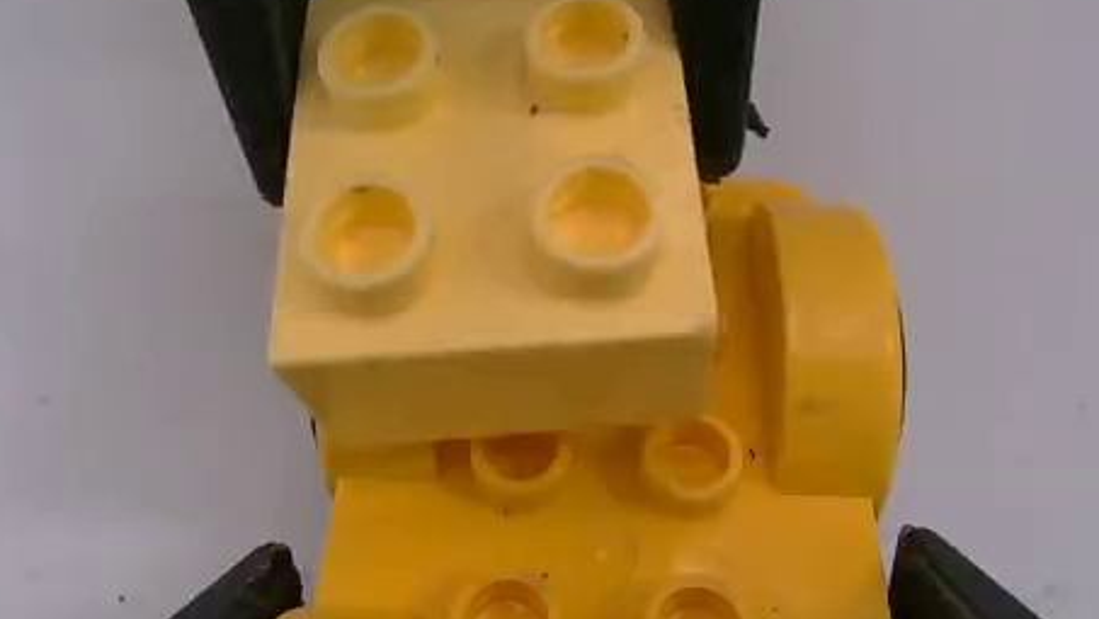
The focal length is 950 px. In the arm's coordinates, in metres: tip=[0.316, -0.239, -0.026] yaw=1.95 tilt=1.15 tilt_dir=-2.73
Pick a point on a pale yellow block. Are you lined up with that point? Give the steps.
Pale yellow block: at (491, 163)
Going straight down, the gripper lands at: (593, 588)
Offset right in the picture ≈ -0.005 m
Offset up in the picture ≈ 0.020 m
Picture right, in the arm's axes = (cos(yaw), sin(yaw)) = (cos(1.95), sin(1.95)) = (-0.370, 0.929)
Picture up, in the arm's axes = (-sin(yaw), cos(yaw)) = (-0.929, -0.370)
Move = offset right * picture right + offset up * picture up = -0.005 * (-0.370, 0.929) + 0.020 * (-0.929, -0.370) = (-0.017, -0.012) m
Goal = tip + move = (0.316, -0.239) + (-0.017, -0.012) = (0.299, -0.251) m
Length of the move = sqrt((-0.017)^2 + (-0.012)^2) = 0.021 m
Lined up (within 0.02 m)? 0.021 >= 0.02, so no
